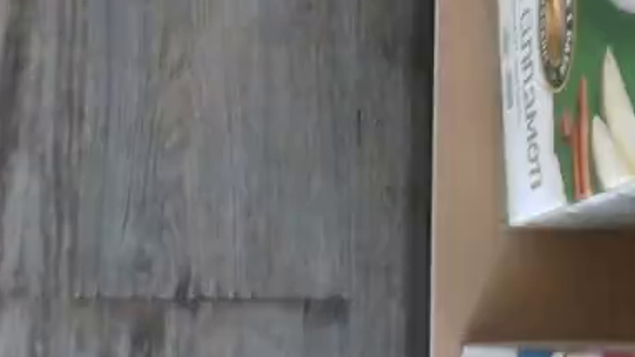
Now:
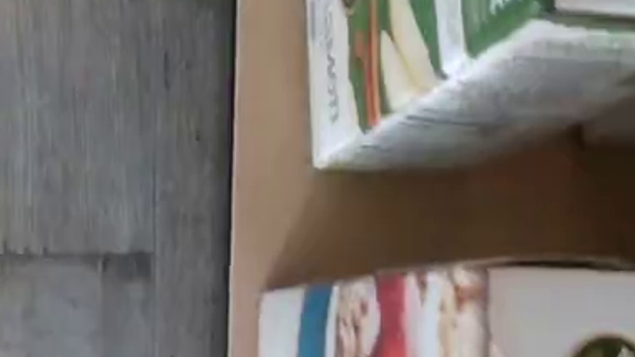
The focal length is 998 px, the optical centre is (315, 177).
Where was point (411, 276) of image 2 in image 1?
out of view
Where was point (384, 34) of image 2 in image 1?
[597, 118]
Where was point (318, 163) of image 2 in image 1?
[513, 223]
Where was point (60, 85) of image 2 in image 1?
[264, 143]
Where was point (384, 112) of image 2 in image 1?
[595, 189]
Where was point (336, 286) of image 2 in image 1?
[557, 356]
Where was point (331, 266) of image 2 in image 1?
[526, 320]
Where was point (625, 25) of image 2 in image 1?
out of view
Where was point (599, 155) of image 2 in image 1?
out of view
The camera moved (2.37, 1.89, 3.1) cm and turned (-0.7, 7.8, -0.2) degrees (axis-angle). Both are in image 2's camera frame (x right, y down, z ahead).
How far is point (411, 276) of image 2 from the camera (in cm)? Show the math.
Match in image 1: out of view, so can't triangulate
Depth by eye ≈ 20.6 cm
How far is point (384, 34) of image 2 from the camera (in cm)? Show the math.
Match in image 1: (597, 118)
Lens distortion: small
Without the rotation = (597, 118) rotated by (0.7, -7.8, 0.2) degrees = (455, 108)
Shift in y = 108 − 34 = 74 px
Pixels from centre = 108 − 177 = -69 px
Depth = (focal length × move down − pixels from centre × move ahead) ÷ shift = (998 × 1.89 − (-69) × 3.1) ÷ 74 = (1886.22 − (-213.9)) ÷ 74 = 2100.12 ÷ 74 = 28.4 cm
